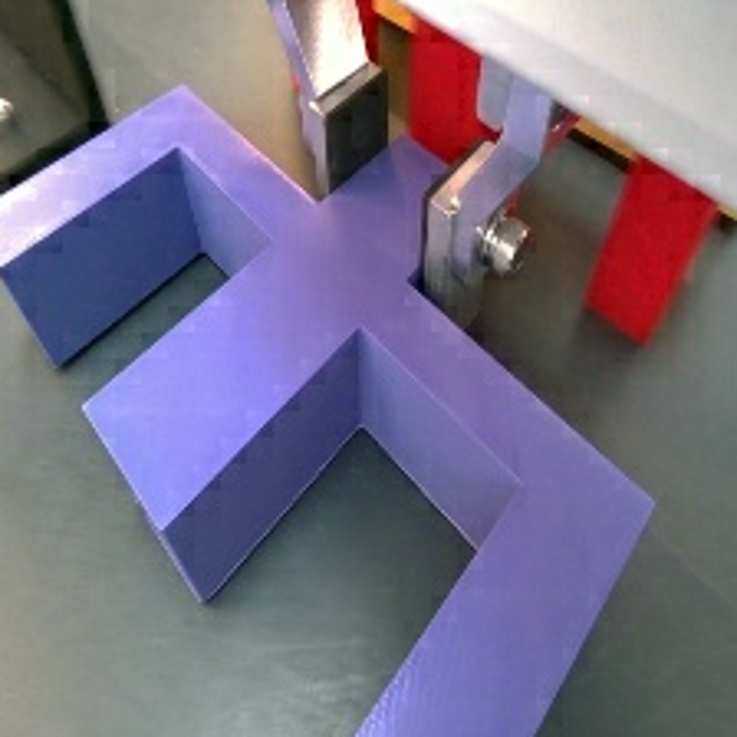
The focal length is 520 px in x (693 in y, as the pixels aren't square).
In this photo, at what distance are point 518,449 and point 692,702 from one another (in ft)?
0.181

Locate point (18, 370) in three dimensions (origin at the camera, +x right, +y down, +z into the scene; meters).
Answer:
(-0.103, 0.000, 0.150)

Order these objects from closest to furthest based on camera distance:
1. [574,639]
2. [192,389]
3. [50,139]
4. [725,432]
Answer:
[574,639], [192,389], [725,432], [50,139]

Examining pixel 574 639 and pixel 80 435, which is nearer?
pixel 574 639

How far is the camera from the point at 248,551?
12.2cm

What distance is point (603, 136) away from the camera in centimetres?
19.1

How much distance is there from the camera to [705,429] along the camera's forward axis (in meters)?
0.138

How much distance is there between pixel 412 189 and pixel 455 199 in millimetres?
32

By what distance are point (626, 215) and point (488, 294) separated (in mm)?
42

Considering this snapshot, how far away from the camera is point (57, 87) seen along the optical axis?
20.5cm

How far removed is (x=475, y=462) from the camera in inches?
4.43

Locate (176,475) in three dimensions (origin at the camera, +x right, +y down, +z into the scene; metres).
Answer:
(-0.039, 0.016, 0.105)

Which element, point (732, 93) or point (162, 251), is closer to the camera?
point (732, 93)

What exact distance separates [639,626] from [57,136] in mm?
223

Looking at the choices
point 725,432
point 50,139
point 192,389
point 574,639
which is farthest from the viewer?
point 50,139

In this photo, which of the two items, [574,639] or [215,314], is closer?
[574,639]

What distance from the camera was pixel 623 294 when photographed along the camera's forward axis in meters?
0.148

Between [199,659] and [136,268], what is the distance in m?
0.091

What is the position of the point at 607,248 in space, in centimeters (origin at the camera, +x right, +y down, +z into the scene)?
(6.8, -2.6, 14.6)

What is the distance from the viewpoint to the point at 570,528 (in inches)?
3.93

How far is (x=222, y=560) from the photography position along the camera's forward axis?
11.7cm

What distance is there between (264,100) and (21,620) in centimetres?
16.4

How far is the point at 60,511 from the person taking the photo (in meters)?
0.129
